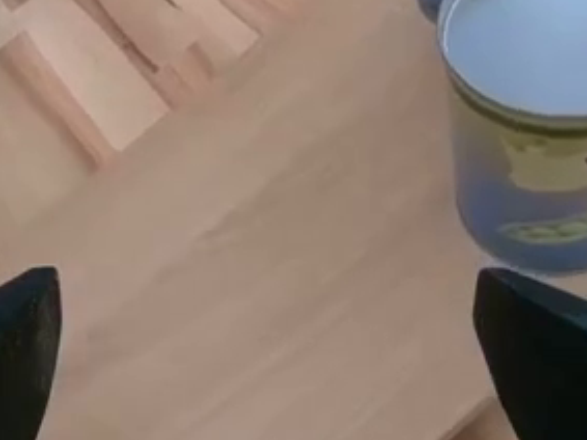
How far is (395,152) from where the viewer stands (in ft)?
0.963

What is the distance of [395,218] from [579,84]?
112 mm

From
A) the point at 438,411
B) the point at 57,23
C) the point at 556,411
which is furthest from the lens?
the point at 57,23

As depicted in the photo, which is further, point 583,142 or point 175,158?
point 175,158

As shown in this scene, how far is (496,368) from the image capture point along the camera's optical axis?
10.7cm

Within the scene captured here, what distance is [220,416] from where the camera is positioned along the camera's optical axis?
259 mm

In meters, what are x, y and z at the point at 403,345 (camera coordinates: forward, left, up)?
(0.255, -0.039, -0.045)

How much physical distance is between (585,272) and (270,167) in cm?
13.2

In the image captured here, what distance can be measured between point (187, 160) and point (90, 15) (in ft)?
0.680

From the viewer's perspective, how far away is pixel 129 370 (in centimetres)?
27.6

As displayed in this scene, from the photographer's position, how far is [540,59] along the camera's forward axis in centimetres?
18.5

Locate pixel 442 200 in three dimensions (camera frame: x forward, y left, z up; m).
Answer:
(0.278, -0.059, 0.008)

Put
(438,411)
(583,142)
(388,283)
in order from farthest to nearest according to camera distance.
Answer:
(388,283) > (438,411) > (583,142)

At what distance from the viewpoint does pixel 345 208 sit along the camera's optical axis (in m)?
0.287

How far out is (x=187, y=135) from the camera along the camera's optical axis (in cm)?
32.7

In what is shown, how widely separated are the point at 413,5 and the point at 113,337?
0.690 ft

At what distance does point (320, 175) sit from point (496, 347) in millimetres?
196

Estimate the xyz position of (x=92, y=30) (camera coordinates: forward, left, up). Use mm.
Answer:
(454, 142, 134)

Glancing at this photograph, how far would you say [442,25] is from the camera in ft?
0.631

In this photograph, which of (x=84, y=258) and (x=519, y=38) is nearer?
(x=519, y=38)

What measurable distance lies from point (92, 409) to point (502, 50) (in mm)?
204

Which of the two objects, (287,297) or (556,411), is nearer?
(556,411)

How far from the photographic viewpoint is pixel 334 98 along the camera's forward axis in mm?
315
